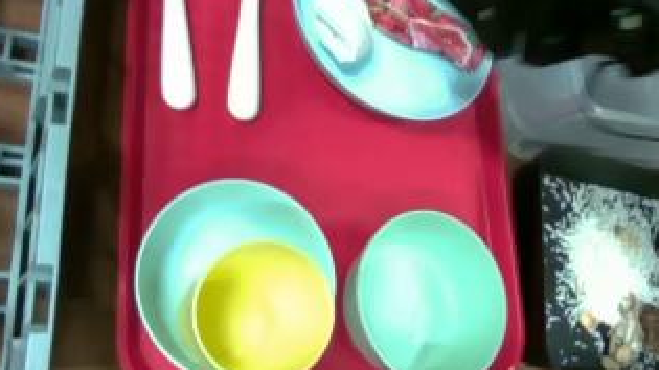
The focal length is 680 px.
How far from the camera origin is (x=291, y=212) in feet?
1.384

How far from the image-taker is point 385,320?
47.5 cm

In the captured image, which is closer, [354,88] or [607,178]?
[354,88]

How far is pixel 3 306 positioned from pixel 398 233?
24.2cm

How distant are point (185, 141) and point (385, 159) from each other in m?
0.151

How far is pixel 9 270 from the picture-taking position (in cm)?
38.5

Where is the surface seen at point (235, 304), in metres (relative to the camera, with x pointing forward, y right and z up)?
(0.356, -0.048, -0.062)

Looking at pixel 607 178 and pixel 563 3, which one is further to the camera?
pixel 607 178

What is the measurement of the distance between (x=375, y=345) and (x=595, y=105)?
23.9 cm

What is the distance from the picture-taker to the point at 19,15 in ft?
1.396

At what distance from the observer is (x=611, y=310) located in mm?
570

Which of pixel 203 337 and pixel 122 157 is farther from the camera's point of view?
pixel 122 157

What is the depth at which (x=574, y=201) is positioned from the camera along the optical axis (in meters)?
0.584

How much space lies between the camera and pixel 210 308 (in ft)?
1.148

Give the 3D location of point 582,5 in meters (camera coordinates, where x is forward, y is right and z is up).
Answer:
(0.367, 0.140, 0.100)

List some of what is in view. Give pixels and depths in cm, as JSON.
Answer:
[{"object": "black tray", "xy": [639, 270], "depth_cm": 59.6}, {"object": "cup", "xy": [262, 312], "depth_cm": 35.9}]

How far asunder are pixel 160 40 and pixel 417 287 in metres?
0.247

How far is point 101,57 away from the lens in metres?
0.440
